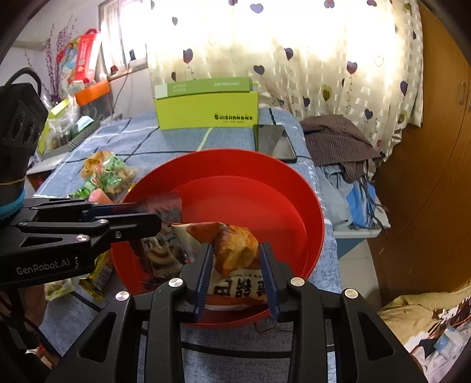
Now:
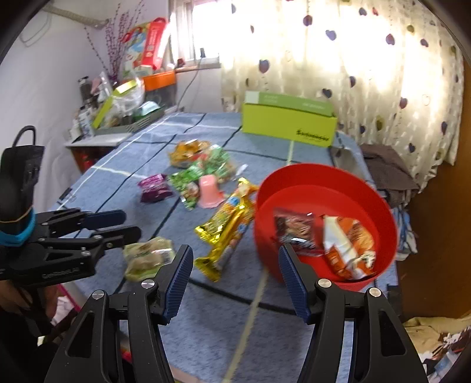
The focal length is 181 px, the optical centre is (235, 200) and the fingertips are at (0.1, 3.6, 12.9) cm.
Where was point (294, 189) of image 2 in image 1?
[190, 185]
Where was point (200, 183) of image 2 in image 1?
[89, 199]
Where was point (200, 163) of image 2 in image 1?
[95, 177]
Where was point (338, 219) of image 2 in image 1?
[192, 225]
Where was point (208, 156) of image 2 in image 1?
[104, 167]
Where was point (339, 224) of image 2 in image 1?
[192, 232]
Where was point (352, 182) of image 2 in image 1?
[264, 164]
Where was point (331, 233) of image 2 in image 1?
[189, 245]
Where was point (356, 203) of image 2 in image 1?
[273, 189]
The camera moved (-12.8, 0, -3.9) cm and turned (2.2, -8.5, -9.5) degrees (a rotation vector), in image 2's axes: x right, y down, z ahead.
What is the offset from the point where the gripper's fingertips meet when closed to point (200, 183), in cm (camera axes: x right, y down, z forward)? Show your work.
In image 1: (89, 199)
Lens distortion: too large to triangulate
Depth ≈ 27.5 cm
Right of the camera = (x - centre x) × depth / focal length = (200 - 235) × 27.5 / 181 = -5.3 cm
Down from the camera = (y - centre y) × depth / focal length = (183 - 200) × 27.5 / 181 = -2.6 cm
Offset = (right, down, depth) - fingertips = (-5.3, -2.6, 27.5) - (0.1, 3.6, 12.9) = (-5.4, -6.2, 14.6) cm
Would closing now pinch that exact spot? no
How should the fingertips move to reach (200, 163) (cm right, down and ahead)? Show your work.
In image 1: (95, 177)
Lens distortion: too large to triangulate
Depth ≈ 30.5 cm
Right of the camera ≈ -6.0 cm
Down from the camera ≈ -6.4 cm
Offset = (right, down, depth) - fingertips = (-6.0, -6.4, 30.5) - (0.1, 3.6, 12.9) = (-6.1, -10.0, 17.6) cm
Would closing now pinch that exact spot? no
